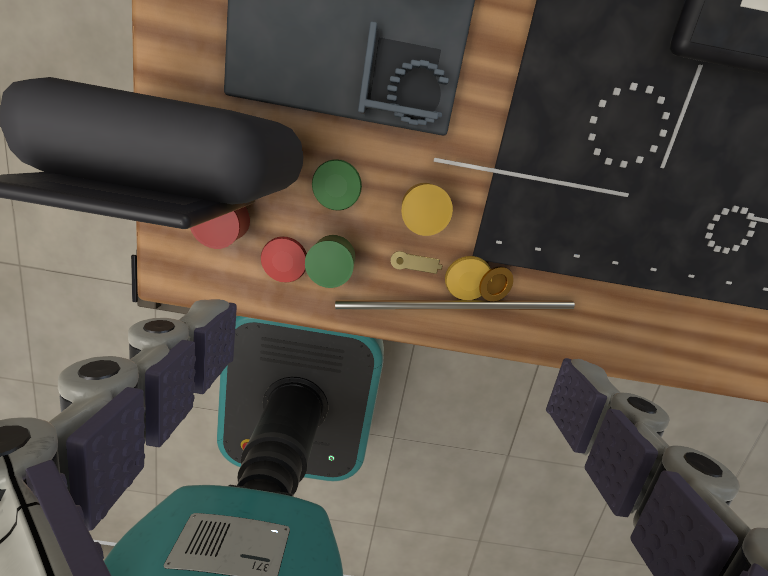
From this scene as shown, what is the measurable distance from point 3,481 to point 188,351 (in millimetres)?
48

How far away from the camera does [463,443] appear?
1.567m

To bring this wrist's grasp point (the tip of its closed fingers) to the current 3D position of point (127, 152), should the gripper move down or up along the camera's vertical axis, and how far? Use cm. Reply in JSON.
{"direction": "up", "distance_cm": 13.3}

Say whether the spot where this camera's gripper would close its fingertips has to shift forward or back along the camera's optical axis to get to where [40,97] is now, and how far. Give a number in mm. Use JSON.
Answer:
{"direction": "forward", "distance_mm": 170}

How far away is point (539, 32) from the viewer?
480 millimetres

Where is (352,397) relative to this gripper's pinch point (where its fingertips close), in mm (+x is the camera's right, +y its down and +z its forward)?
(-99, 304, 1083)

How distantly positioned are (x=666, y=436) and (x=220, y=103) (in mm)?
1817

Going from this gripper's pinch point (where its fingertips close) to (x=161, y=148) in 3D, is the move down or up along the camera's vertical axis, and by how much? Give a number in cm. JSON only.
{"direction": "up", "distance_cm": 13.5}

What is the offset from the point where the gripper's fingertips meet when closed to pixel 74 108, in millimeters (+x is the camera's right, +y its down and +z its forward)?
(-245, -165, 171)

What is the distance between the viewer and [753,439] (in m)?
1.543

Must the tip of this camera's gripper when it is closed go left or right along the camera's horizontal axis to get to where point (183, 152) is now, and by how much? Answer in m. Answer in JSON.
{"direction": "left", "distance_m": 0.163}

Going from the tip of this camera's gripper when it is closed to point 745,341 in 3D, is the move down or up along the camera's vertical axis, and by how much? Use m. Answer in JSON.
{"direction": "down", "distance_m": 0.054}

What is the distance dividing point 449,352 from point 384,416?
0.353 meters

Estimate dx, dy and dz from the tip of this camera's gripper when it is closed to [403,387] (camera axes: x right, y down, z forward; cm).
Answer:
(6.6, 33.7, 134.5)

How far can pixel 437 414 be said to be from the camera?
5.010 ft

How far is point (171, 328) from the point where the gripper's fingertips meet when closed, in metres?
0.074

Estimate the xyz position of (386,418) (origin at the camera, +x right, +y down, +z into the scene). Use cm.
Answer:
(0.9, 48.9, 153.6)

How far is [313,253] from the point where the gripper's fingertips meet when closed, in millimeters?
395

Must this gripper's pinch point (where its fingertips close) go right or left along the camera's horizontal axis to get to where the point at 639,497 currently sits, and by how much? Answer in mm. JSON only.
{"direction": "right", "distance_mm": 63}

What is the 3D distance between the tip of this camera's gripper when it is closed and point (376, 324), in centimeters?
46.3
